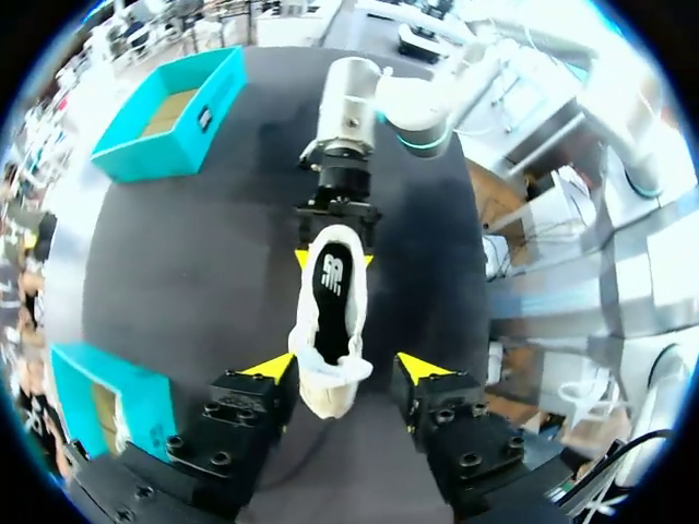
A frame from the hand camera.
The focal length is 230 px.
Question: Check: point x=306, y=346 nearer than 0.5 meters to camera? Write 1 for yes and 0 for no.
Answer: 1

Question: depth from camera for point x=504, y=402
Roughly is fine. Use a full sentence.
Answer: The image puts point x=504, y=402 at a depth of 1.15 meters.

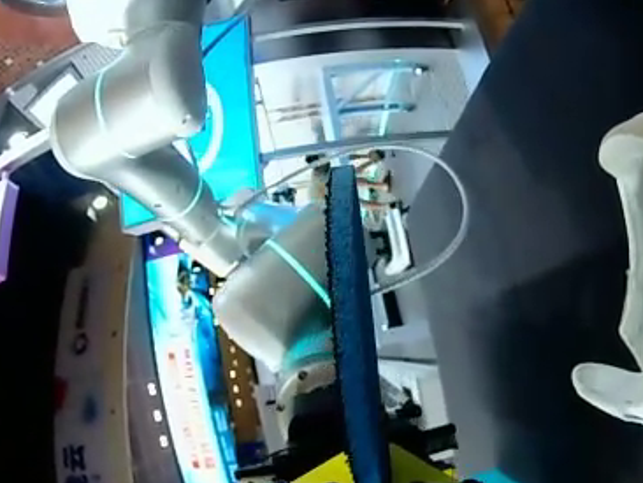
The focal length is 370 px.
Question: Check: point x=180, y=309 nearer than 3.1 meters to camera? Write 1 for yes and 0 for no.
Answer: 0

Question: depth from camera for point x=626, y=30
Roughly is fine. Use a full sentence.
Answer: The image puts point x=626, y=30 at a depth of 0.19 meters.

